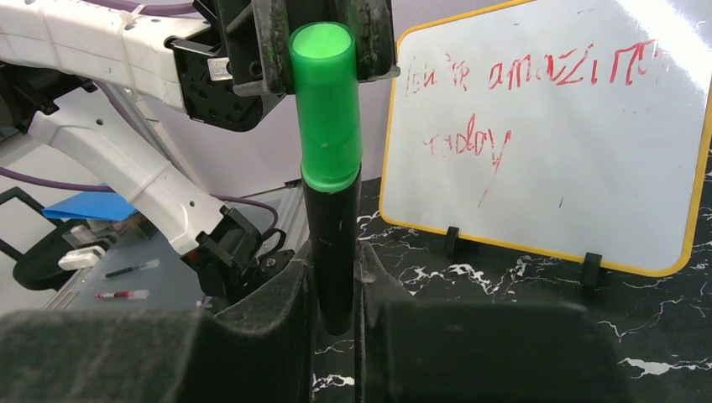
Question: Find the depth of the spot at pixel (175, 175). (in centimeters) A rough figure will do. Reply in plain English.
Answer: The camera sees the spot at pixel (175, 175) at a depth of 41 centimeters.

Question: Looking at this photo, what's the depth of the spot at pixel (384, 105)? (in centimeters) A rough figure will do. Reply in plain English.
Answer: Along the camera's viewing axis, the spot at pixel (384, 105) is 63 centimeters out.

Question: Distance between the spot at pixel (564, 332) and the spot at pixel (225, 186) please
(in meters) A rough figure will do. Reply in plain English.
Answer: The segment joining the spot at pixel (564, 332) and the spot at pixel (225, 186) has a length of 0.82 meters.

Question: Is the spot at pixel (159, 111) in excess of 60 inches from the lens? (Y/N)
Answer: N

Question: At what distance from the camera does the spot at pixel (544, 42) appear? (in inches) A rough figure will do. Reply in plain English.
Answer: The estimated depth of the spot at pixel (544, 42) from the camera is 15 inches.

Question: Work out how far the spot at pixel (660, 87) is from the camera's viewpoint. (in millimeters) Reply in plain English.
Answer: The spot at pixel (660, 87) sits 316 millimeters from the camera.

